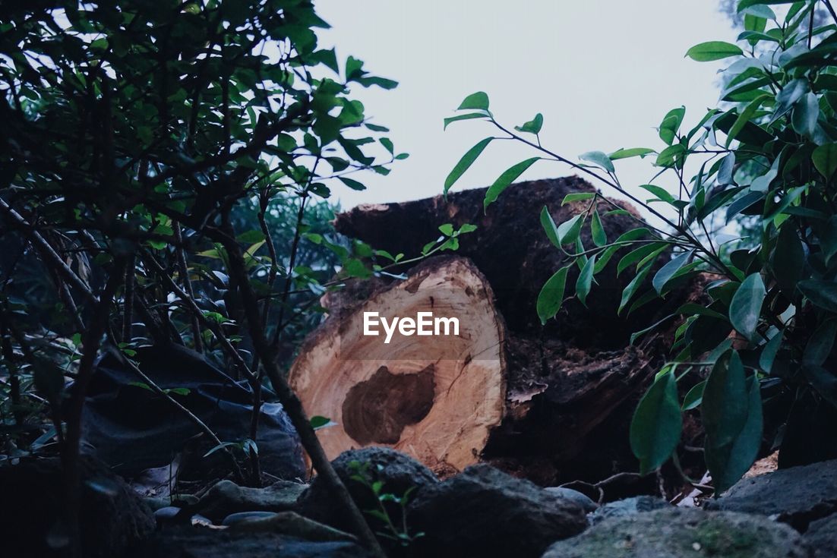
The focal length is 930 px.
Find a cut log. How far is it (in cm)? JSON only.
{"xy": [492, 350], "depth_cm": 152.3}
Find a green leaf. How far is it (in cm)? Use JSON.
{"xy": [724, 414], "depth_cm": 87.2}
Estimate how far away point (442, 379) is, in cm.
156.3
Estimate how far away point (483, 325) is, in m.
1.543
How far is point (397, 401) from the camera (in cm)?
161.7
